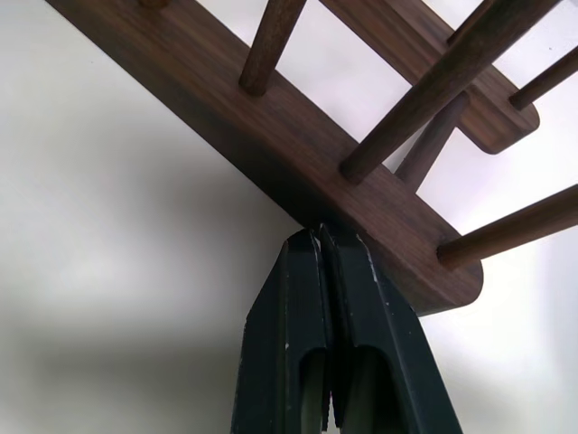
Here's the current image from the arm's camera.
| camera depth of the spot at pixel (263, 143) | 9 centimeters |
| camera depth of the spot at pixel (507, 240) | 8 centimeters |
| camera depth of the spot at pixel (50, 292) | 9 centimeters |
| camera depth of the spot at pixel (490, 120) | 17 centimeters |
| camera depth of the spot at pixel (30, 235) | 9 centimeters |
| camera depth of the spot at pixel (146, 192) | 10 centimeters |
